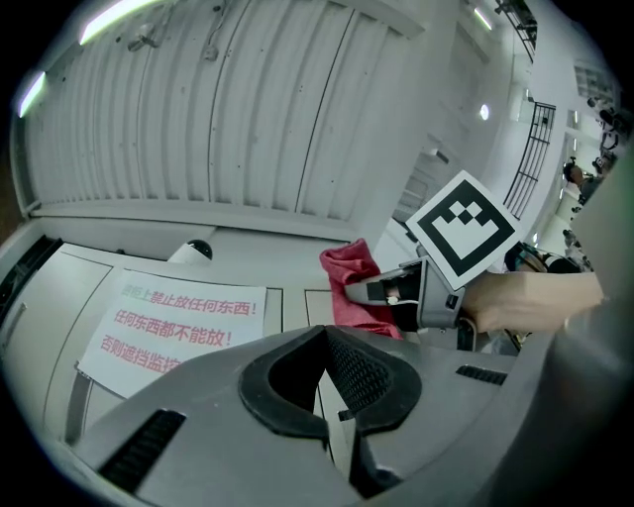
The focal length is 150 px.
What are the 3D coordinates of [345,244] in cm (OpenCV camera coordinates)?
(20.8, -7.1, 128.0)

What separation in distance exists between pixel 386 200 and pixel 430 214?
107.5cm

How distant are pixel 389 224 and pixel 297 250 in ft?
5.148

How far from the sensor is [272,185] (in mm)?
1084

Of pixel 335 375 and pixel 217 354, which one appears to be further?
pixel 335 375

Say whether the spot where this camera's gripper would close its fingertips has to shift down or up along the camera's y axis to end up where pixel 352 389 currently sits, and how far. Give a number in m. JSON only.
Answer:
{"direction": "down", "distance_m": 0.028}

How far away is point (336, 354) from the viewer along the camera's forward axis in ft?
0.286

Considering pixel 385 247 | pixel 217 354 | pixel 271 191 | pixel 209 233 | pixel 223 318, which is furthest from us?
pixel 385 247

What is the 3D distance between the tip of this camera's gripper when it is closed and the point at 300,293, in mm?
98

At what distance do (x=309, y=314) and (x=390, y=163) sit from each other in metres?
1.097

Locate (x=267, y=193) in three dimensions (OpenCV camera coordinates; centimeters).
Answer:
(-42.5, -47.0, 111.3)

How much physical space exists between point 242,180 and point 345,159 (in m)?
0.812

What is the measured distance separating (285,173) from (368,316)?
3.807ft

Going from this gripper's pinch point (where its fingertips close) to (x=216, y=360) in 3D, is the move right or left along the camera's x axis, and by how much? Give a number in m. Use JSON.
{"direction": "left", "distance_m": 0.057}

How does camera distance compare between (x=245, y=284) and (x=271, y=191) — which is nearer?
(x=245, y=284)

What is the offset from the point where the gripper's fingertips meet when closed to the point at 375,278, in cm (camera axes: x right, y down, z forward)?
(4.7, -2.6, 3.5)

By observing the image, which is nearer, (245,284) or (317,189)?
(245,284)

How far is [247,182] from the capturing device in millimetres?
1035

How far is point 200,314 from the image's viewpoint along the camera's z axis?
0.133 m

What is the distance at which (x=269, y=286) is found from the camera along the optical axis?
0.195 m

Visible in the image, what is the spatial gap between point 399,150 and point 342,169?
45.2cm

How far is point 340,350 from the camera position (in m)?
0.084

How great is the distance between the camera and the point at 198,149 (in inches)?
30.60

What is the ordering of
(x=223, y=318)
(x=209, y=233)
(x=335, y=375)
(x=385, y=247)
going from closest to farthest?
(x=335, y=375) → (x=223, y=318) → (x=209, y=233) → (x=385, y=247)

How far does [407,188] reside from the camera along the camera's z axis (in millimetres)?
3279

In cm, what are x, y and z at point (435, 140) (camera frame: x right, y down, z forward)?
(277.3, -273.5, 258.5)

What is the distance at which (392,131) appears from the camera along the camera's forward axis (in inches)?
31.37
